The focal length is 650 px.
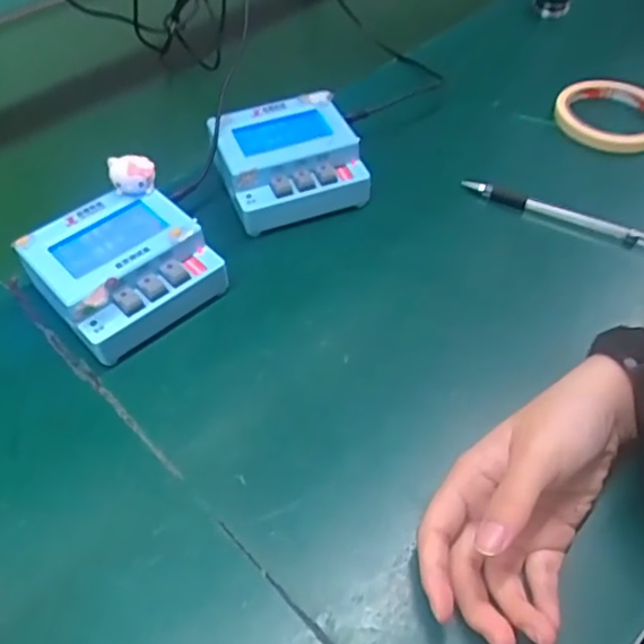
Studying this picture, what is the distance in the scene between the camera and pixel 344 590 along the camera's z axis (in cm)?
32.8

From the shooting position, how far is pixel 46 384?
410 mm

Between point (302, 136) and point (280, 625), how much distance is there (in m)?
0.341

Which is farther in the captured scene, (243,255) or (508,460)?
(243,255)

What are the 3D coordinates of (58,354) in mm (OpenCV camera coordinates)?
(-173, 21, 423)

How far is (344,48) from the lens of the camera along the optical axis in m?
0.769

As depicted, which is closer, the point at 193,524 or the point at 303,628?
the point at 303,628

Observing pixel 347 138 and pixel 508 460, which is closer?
pixel 508 460

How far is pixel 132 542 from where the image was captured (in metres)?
0.343

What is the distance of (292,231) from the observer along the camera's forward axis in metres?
0.490

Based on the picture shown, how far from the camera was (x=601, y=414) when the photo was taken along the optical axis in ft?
1.039

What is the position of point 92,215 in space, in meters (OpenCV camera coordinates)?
(-0.157, -0.073, 0.440)

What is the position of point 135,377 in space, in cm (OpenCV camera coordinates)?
(-11.9, 3.5, 40.9)

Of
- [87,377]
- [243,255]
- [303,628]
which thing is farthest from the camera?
[243,255]

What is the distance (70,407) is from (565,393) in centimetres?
28.7

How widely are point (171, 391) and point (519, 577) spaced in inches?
8.88

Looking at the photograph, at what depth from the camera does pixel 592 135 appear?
55.0 cm

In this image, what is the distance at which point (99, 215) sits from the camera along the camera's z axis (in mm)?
439

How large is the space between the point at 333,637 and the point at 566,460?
141 millimetres

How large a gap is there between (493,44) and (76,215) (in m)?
0.520

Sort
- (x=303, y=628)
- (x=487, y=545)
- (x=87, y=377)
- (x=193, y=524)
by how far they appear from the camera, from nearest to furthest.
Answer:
(x=487, y=545) < (x=303, y=628) < (x=193, y=524) < (x=87, y=377)

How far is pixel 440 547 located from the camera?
1.011 ft

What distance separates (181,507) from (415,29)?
0.914 meters
